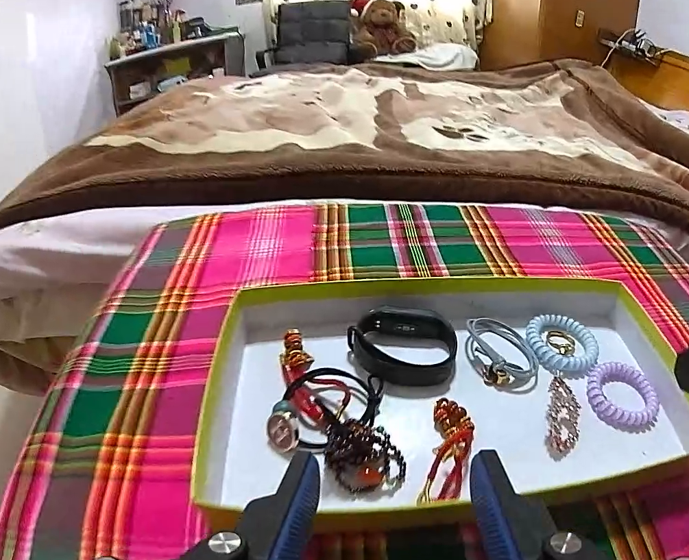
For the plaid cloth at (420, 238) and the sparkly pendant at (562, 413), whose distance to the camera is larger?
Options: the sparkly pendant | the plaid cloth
the plaid cloth

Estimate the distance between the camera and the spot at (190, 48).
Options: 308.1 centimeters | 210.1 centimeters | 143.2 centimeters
210.1 centimeters

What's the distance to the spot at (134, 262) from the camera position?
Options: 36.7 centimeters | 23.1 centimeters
36.7 centimeters

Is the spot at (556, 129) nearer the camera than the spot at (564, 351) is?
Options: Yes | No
No

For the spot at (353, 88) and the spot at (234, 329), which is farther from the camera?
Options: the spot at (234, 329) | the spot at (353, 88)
the spot at (353, 88)

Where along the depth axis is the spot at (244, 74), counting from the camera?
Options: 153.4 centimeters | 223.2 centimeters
223.2 centimeters

